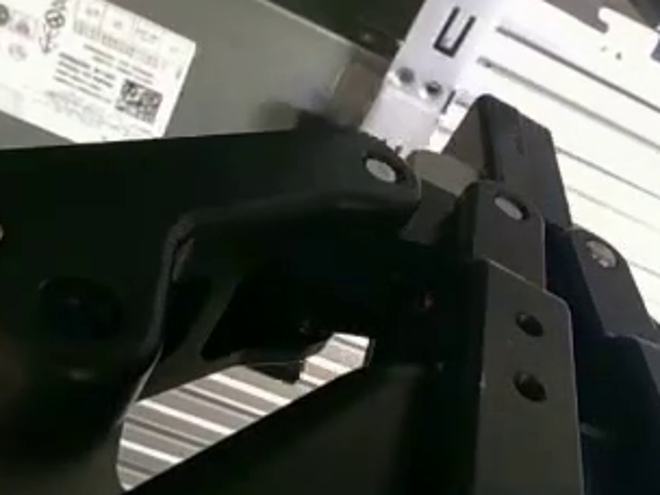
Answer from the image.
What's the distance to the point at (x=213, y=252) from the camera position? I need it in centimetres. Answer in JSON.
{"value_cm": 9.4}
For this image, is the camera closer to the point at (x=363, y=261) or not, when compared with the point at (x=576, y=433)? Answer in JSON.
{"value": false}
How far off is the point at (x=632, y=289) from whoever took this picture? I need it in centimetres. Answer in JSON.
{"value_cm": 11.4}
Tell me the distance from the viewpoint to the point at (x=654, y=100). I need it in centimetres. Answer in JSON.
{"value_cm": 36.9}
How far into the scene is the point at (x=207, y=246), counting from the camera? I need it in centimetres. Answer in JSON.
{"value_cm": 9.3}
